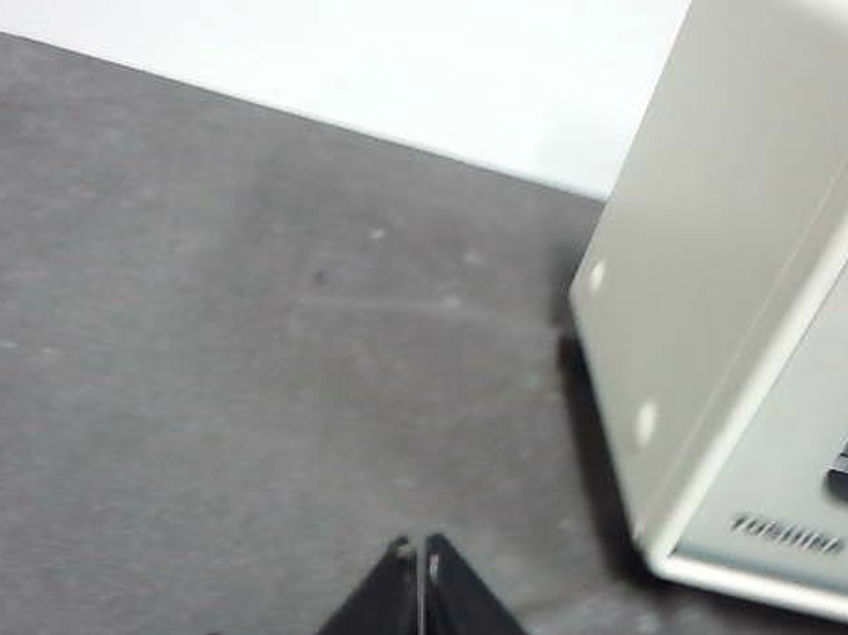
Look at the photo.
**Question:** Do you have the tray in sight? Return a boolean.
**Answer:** false

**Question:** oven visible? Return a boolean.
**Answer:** true

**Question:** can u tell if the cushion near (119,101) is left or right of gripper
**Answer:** The camera can't see the cushion from here.

